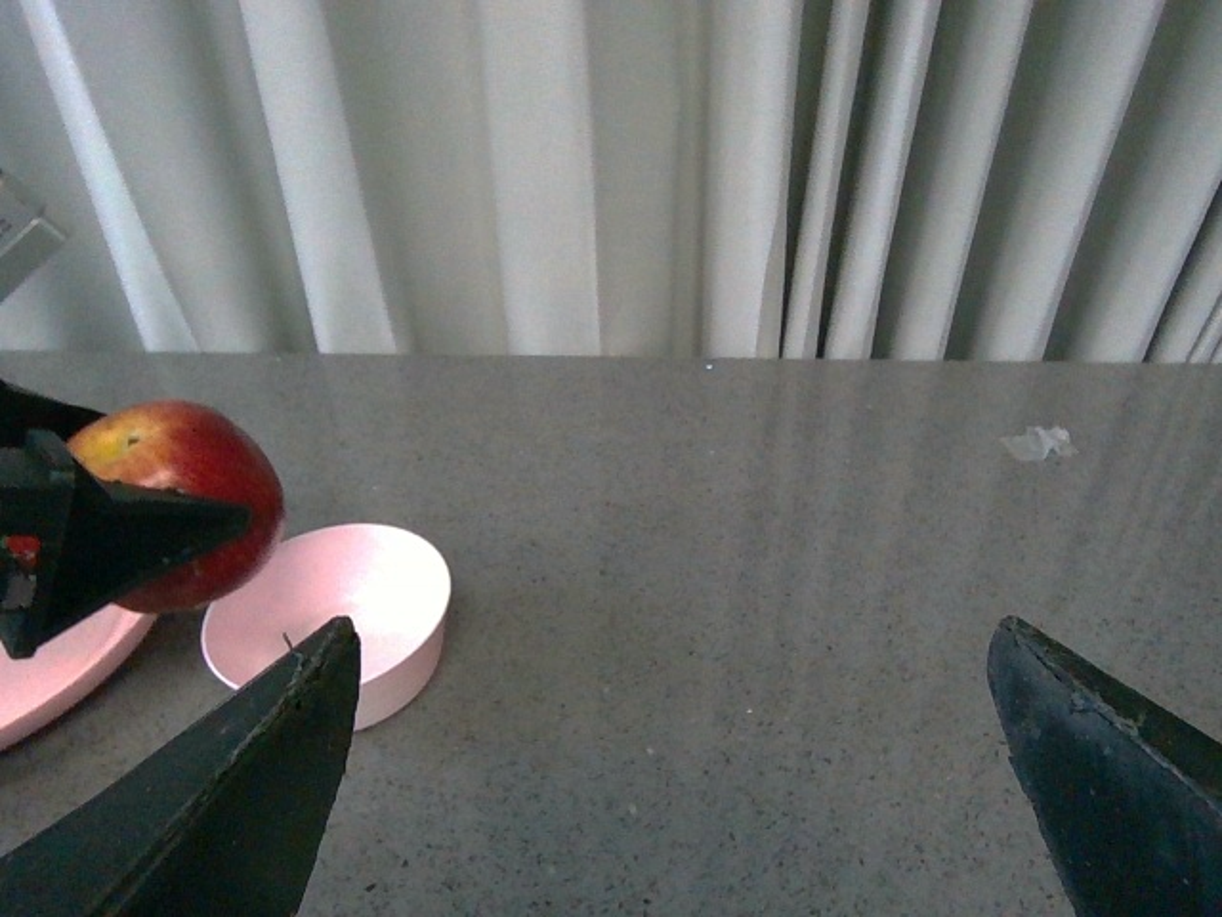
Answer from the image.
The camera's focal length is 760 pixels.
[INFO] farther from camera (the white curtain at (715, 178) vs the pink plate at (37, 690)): The white curtain.
